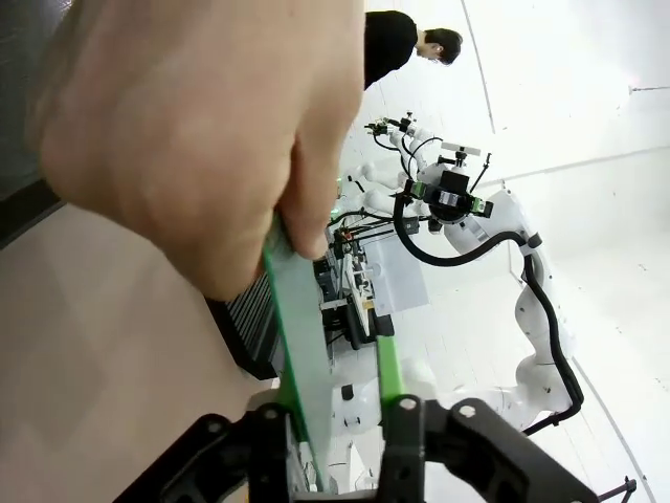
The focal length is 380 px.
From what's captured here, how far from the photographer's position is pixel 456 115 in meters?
3.82

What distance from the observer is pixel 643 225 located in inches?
162.10

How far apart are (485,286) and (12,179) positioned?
4.82 m

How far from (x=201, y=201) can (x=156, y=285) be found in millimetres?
309

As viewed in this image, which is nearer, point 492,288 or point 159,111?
point 159,111

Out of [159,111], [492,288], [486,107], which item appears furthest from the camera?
[492,288]

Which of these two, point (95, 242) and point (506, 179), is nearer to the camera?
point (95, 242)

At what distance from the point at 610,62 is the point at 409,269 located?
12.438ft

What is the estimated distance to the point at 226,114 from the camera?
0.08 m

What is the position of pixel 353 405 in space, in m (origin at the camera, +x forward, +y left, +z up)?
(0.776, -0.040, -0.319)

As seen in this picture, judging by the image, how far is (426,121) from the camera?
12.743 ft

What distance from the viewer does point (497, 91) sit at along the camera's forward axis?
11.964 feet

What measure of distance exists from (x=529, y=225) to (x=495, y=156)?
371.0cm

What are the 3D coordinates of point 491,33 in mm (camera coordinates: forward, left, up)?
(3360, -1694, 2419)

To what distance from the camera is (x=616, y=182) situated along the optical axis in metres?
3.92

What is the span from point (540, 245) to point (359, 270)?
1.91 meters

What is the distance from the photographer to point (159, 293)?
0.35 m

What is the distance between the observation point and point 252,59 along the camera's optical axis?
0.08 meters

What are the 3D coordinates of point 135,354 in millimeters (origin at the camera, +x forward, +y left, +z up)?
(294, 175, -86)

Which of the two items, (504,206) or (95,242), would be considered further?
(504,206)

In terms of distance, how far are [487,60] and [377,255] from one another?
106.06 inches

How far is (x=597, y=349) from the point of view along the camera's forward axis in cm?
297.0

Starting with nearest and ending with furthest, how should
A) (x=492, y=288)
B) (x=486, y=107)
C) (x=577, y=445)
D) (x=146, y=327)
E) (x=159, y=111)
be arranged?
1. (x=159, y=111)
2. (x=146, y=327)
3. (x=577, y=445)
4. (x=486, y=107)
5. (x=492, y=288)
